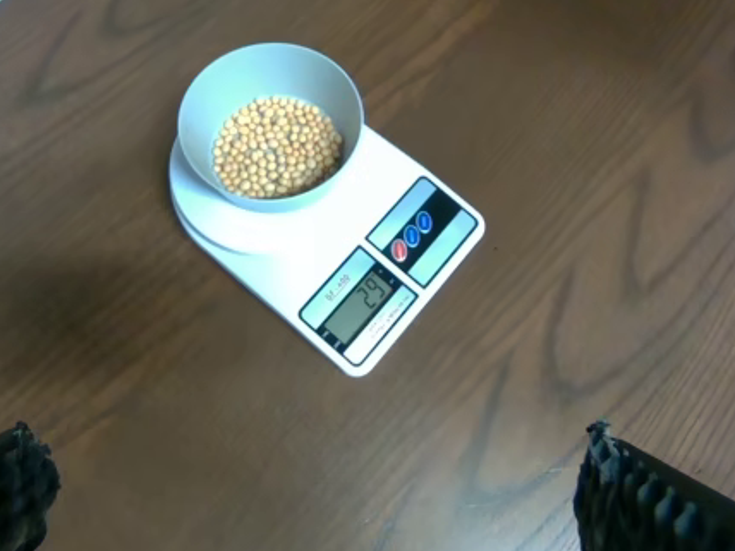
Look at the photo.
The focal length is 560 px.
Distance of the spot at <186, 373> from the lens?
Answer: Somewhere near 15.1 inches.
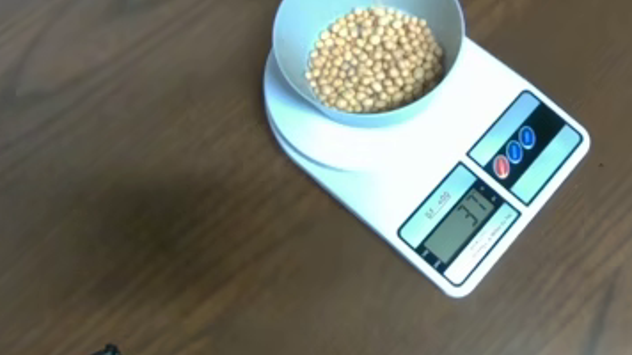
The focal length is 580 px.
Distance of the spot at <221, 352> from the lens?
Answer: Somewhere near 15.6 inches.
